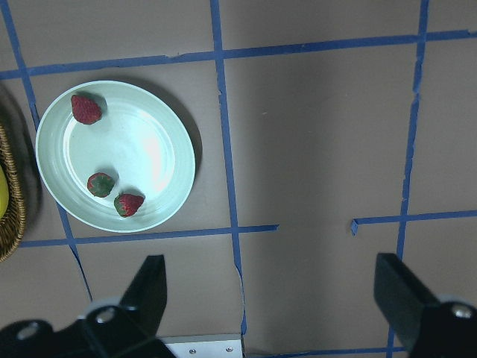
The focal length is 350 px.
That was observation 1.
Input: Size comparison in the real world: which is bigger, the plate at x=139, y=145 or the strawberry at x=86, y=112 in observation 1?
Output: The plate.
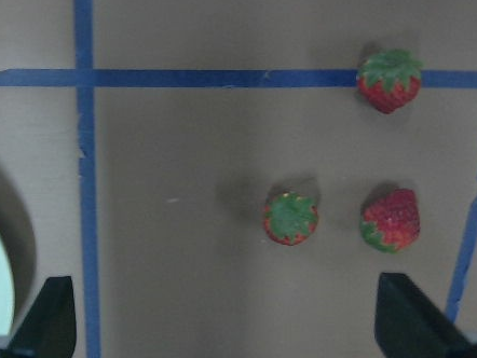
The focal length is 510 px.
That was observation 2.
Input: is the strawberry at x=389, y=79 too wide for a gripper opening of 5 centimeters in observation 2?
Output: No.
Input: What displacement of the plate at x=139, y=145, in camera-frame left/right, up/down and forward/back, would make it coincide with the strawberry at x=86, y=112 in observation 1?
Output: Left: 5.0 centimeters / up: 3.4 centimeters / back: 4.1 centimeters.
